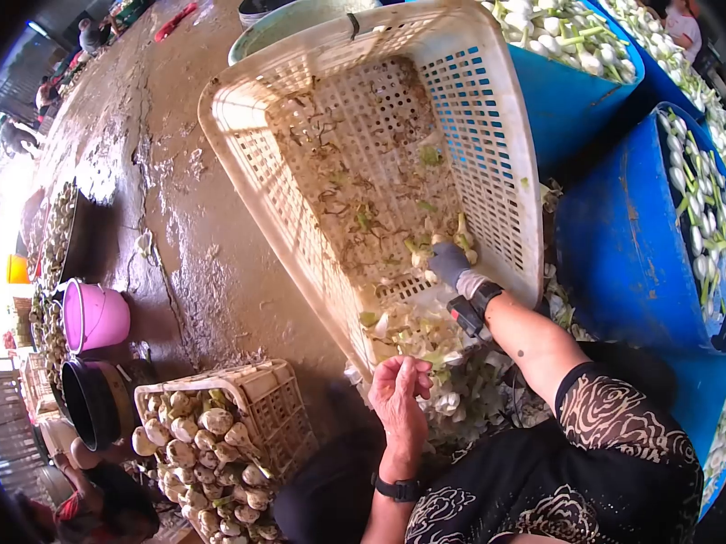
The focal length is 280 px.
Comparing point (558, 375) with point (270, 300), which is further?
point (270, 300)

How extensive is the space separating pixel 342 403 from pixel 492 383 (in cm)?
36.3

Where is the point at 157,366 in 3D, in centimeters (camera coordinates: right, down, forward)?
(-68.0, 30.5, 68.9)

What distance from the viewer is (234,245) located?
732 mm

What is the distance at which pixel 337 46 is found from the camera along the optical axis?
248 millimetres

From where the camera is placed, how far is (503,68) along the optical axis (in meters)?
0.233

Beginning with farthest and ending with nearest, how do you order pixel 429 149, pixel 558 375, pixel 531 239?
pixel 429 149, pixel 531 239, pixel 558 375

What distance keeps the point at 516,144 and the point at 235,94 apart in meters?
0.357

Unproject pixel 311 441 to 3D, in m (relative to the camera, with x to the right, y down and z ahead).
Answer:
(-0.141, 0.445, 0.625)

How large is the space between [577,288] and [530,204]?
15.01 inches

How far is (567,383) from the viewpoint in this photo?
22.1cm

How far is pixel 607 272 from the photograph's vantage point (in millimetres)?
410

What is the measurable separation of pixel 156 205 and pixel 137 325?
0.427 metres

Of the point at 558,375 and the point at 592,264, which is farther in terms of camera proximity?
the point at 592,264

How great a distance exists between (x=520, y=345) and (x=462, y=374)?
254 millimetres

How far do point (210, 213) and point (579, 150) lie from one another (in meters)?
1.037

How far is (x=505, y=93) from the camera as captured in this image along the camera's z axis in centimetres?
25.9

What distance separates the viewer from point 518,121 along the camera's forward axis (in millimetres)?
270

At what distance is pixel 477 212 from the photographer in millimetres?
530

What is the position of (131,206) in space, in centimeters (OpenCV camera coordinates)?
(-90.2, -25.8, 77.6)

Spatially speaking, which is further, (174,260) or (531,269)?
(174,260)

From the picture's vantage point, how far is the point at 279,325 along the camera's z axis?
0.697 meters

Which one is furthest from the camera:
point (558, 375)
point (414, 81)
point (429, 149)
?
point (429, 149)
